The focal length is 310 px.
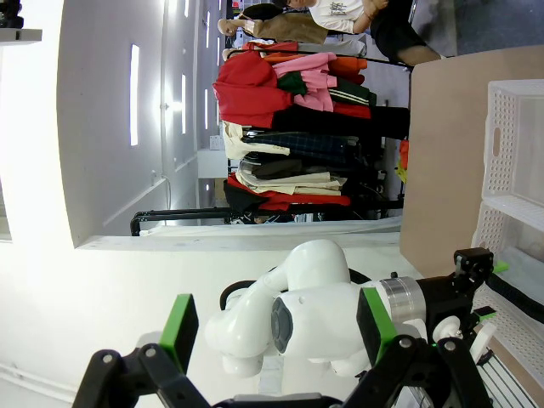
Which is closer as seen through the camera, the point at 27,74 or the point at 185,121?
the point at 27,74

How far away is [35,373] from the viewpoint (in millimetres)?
2101

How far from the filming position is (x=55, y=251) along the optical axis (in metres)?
1.79

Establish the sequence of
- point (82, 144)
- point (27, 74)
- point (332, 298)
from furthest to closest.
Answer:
point (82, 144), point (27, 74), point (332, 298)

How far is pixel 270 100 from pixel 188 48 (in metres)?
3.92

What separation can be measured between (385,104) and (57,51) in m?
2.84

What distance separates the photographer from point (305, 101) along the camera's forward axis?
5.381ft

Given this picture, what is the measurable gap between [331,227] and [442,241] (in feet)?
5.25

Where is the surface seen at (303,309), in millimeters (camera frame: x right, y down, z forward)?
(32, 107, 318)

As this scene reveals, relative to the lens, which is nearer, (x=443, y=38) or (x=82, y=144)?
(x=443, y=38)

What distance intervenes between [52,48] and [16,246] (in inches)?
57.34

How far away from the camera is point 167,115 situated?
386.0cm

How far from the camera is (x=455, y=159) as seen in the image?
642mm

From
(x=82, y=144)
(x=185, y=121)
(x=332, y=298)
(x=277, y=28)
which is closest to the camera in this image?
(x=332, y=298)

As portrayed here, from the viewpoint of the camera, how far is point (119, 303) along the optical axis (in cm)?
190.8

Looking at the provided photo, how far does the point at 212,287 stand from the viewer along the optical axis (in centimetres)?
190.7

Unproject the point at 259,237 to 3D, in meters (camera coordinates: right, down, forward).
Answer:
(-0.094, 0.196, 2.133)

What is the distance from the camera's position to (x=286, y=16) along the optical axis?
2.37m

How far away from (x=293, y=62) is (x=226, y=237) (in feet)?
4.05

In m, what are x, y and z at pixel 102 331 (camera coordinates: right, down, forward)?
(-1.294, 0.922, 1.964)

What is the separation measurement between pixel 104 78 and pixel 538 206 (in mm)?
2756

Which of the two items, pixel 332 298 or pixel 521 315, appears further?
pixel 521 315

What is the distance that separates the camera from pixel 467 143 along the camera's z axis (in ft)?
1.94
